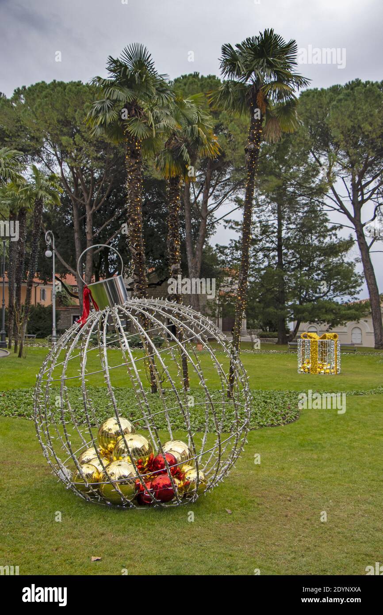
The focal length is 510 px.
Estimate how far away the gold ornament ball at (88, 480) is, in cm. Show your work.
Endpoints: (88, 463), (88, 494)
Actual size ≈ 33.3 cm
Size in pixels = 494 - 463 = 31 px
Distance = focal length × actual size / size in pixels = 510 × 33.3 / 31 = 547.8 cm
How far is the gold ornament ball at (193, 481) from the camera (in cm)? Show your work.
Endpoints: (190, 467), (190, 496)
Actual size ≈ 31.8 cm
Size in pixels = 496 - 467 = 29 px
Distance = focal length × actual size / size in pixels = 510 × 31.8 / 29 = 559.2 cm
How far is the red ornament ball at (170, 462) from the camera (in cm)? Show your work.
Endpoints: (151, 466), (178, 466)
Actual size ≈ 29.4 cm
Size in pixels = 178 - 151 = 27 px
Distance = focal length × actual size / size in pixels = 510 × 29.4 / 27 = 555.3 cm
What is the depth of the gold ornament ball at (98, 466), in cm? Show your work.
Endpoints: (89, 461), (102, 471)
Actual size ≈ 18.2 cm
Size in pixels = √((102 - 89)² + (471 - 461)²) = 16 px
Distance = focal length × actual size / size in pixels = 510 × 18.2 / 16 = 580.1 cm
